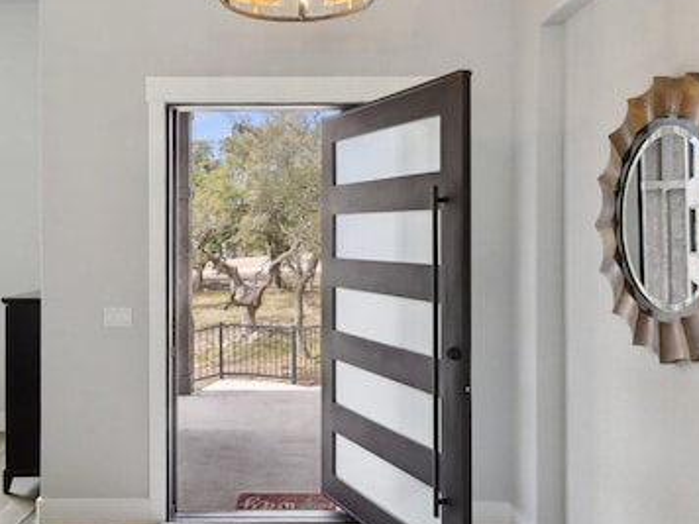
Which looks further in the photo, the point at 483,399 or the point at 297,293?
the point at 297,293

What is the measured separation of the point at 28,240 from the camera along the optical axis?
571 cm

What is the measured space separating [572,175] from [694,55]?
3.57 feet

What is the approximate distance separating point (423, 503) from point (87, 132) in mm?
2502

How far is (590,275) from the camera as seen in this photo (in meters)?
3.34

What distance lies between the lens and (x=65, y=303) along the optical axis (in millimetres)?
3872

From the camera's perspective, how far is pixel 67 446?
389 centimetres

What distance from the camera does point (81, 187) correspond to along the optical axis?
3864 millimetres

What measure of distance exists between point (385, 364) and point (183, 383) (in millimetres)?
4786

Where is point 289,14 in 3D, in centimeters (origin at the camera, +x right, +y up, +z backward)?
(-24, 99, -295)

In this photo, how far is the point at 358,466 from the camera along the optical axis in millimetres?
3974

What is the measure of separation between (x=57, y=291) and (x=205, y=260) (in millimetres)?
4844

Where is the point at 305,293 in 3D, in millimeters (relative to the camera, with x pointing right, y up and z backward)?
(-528, -364, -8752)

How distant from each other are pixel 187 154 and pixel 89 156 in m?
4.28

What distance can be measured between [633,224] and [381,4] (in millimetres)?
1871

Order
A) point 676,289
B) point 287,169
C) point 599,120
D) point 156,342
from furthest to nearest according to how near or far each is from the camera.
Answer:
point 287,169 > point 156,342 > point 599,120 > point 676,289

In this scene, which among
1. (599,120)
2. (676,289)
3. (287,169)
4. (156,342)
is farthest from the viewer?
(287,169)

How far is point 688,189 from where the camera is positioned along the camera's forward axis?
2.46 metres

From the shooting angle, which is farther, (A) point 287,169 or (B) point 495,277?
(A) point 287,169

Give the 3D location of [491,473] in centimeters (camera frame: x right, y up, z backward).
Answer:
(74, -111, -405)

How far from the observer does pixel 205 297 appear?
8.74 metres

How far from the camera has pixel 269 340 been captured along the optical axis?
8.76 meters

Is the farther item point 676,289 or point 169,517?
point 169,517
